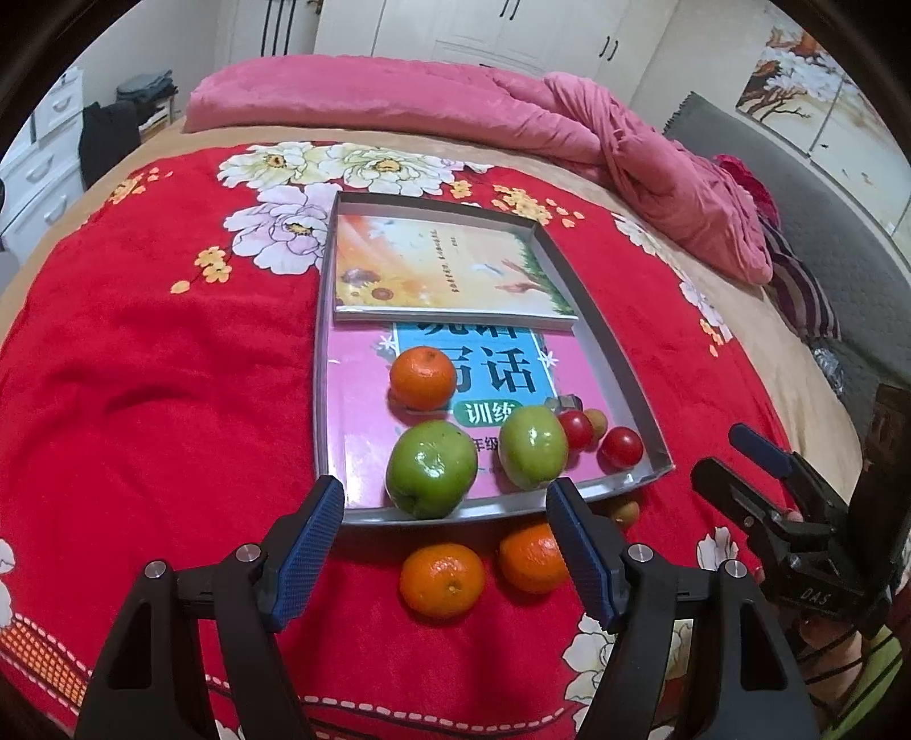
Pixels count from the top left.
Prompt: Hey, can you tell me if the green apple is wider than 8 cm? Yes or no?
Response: no

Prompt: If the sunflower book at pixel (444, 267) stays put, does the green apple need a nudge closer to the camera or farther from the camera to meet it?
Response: farther

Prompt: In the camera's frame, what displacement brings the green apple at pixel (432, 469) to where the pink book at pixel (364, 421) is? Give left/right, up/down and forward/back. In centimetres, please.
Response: left 4.2 cm, up 1.7 cm, forward 4.6 cm

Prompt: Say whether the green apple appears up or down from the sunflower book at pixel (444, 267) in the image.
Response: down

